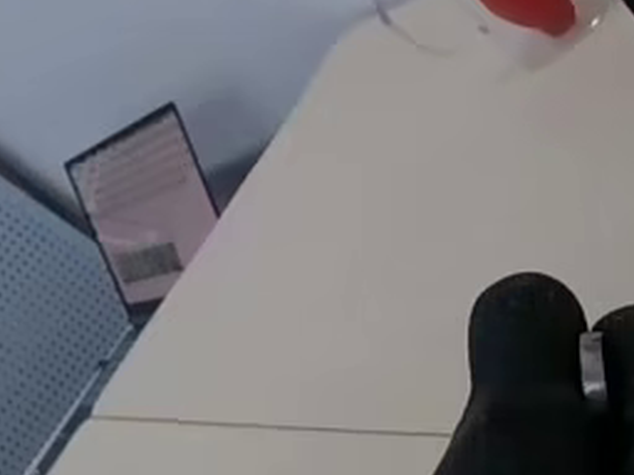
> Which one is more distant from the lens: point <476, 352> or point <122, 273>? Use a full sentence.
In terms of distance to the camera, between point <476, 352> and point <122, 273> the larger belongs to point <122, 273>.
> Which one is more distant from the lens: point <196, 273> or point <355, 434>? Use a full sentence.
In terms of distance to the camera, between point <196, 273> and point <355, 434> the larger belongs to point <196, 273>.
> Which one is more distant from the lens: point <85, 164> or point <546, 303>? Use a full sentence.
In terms of distance to the camera, between point <85, 164> and point <546, 303> the larger belongs to point <85, 164>.
> What's the z-distance of point <231, 416> from the camera? Use a full sentence.
In this image, the depth of point <231, 416> is roughly 52 cm.
> Please compute the straight-line distance between point <122, 273> and point <231, 416>. Tell me briefly.
Straight-line distance, point <122, 273> to point <231, 416>: 78 cm.
